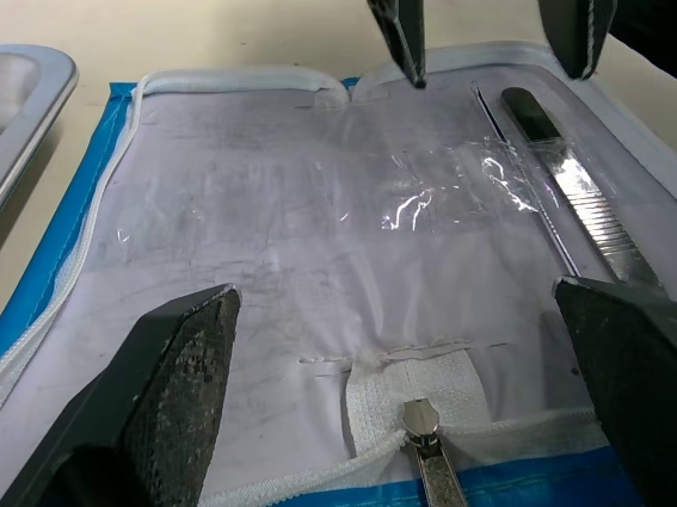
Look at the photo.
> What is the depth value of pixel [399, 407]?
About 0.095 meters
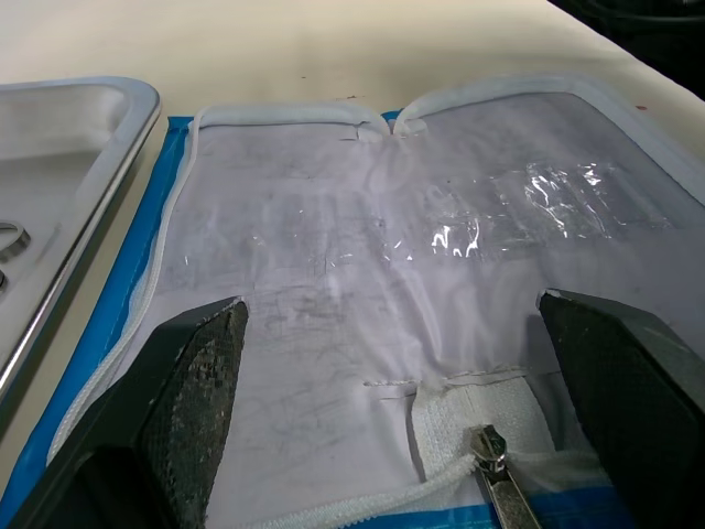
> What is the depth value of pixel [240, 328]?
About 0.093 meters
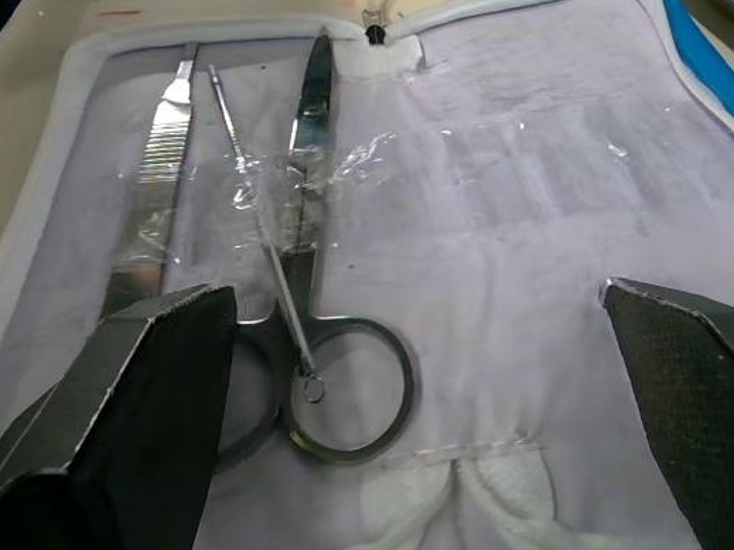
> What is the depth value of pixel [593, 376]?
About 0.096 meters
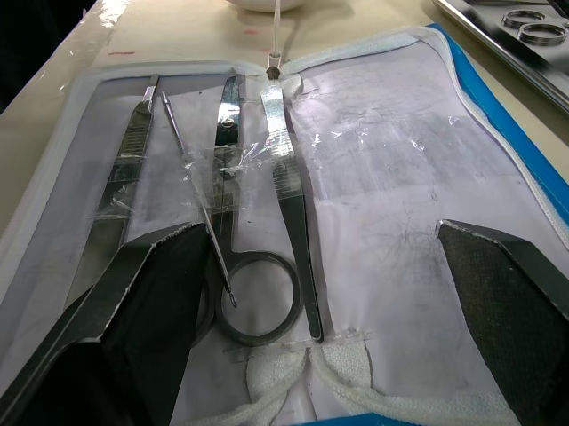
> What is the depth value of pixel [438, 173]?
About 0.120 meters
